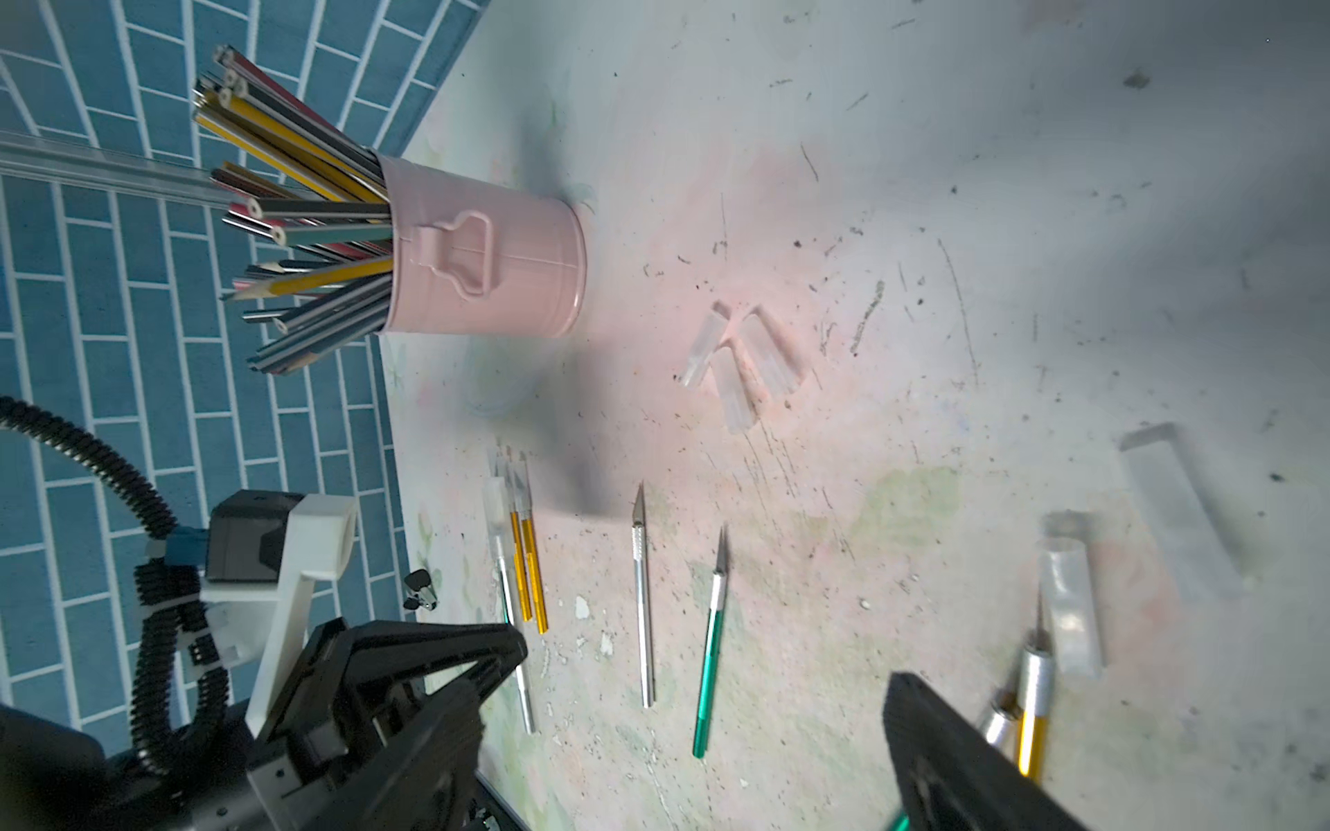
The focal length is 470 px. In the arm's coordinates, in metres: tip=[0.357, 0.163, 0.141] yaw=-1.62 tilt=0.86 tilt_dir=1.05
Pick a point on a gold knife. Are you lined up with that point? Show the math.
Gold knife: at (1034, 713)
Spot straight below the gripper: (913, 541)
Error right in the picture ~ 0.043 m
Error up in the picture ~ -0.044 m
Picture right, in the arm's axes = (cos(yaw), sin(yaw)) = (cos(-1.62), sin(-1.62)) = (-0.049, -0.999)
Picture up, in the arm's axes = (-sin(yaw), cos(yaw)) = (0.999, -0.049)
Move = error right * picture right + error up * picture up = 0.043 * (-0.049, -0.999) + (-0.044) * (0.999, -0.049) = (-0.046, -0.041) m
Goal = tip + move = (0.357, 0.163) + (-0.046, -0.041) = (0.311, 0.122) m
Length of the move = sqrt((-0.046)**2 + (-0.041)**2) = 0.062 m
Lined up (within 0.02 m)? 0.062 >= 0.02, so no
